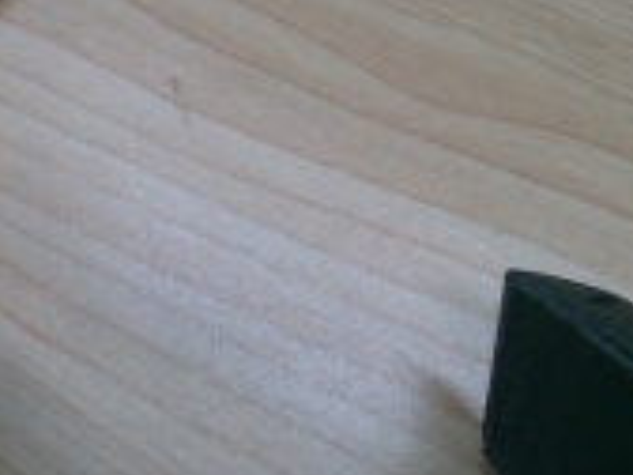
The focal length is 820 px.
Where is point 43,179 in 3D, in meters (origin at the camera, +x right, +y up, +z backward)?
(-0.042, 0.009, -0.122)

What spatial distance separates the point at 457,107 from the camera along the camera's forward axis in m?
0.145

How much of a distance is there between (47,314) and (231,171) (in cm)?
3.7

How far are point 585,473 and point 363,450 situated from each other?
3.4 centimetres

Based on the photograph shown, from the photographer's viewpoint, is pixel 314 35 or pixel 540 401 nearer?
pixel 540 401

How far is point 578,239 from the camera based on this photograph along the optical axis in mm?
136

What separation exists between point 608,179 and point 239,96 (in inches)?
2.35

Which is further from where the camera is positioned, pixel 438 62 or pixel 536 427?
pixel 438 62

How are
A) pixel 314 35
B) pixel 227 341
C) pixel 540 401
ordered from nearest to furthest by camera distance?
pixel 540 401, pixel 227 341, pixel 314 35

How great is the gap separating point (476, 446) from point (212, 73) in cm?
7.1

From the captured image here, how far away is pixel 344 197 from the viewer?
5.16 inches

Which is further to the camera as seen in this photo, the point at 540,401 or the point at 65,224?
the point at 65,224

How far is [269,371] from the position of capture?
4.50 inches

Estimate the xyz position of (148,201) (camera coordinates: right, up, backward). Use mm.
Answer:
(-26, 6, -124)

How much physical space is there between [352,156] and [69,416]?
0.200 feet

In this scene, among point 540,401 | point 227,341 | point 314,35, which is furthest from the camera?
point 314,35

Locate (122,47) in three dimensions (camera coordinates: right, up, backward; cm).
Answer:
(-3.3, 3.3, -13.8)

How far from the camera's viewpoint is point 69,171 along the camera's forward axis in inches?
4.87

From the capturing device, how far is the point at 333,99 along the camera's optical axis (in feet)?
0.461

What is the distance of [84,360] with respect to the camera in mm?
109

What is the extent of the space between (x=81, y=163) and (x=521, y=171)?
70 mm

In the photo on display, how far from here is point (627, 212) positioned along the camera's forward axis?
140 mm

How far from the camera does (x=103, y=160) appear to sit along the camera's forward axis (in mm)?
126
